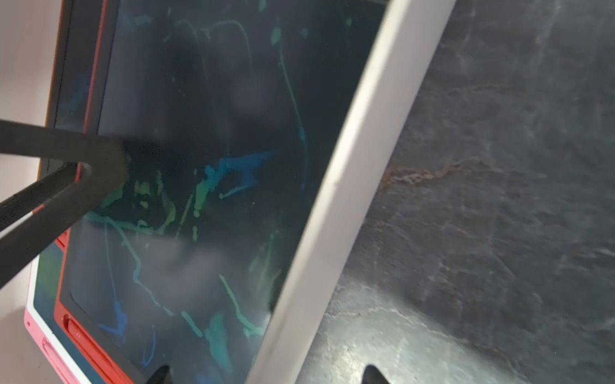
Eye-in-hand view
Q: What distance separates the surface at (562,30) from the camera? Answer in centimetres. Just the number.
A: 10.6
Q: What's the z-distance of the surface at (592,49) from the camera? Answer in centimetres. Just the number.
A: 10.4
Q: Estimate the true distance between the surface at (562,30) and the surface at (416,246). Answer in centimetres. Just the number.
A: 7.4
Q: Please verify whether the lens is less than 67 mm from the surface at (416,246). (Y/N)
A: N
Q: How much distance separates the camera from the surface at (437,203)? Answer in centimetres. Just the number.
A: 11.9
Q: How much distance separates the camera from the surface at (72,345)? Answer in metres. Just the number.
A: 0.189
